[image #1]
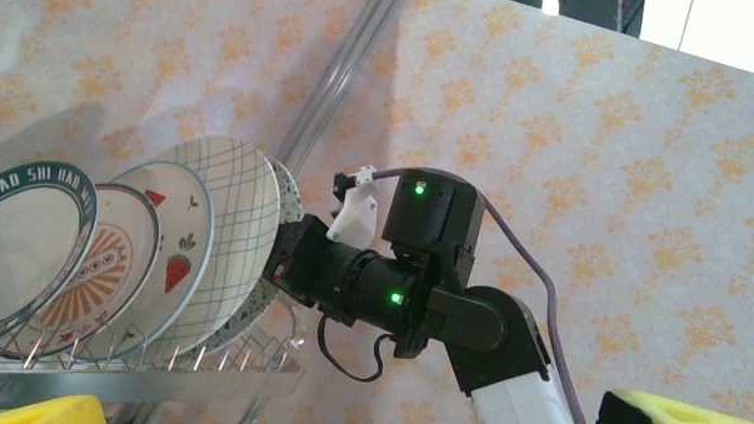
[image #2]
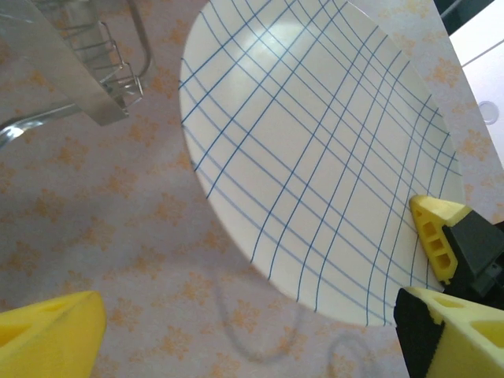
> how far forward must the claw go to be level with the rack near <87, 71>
~18.9 centimeters.
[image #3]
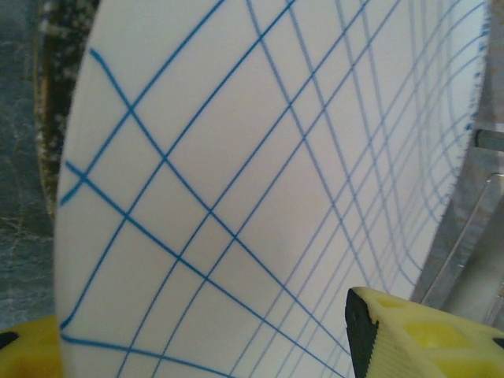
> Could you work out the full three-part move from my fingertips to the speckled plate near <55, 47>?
Left 4.3 centimeters, then up 7.1 centimeters, then forward 0.3 centimeters.
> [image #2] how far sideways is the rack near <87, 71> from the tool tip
Left 13.2 centimeters.
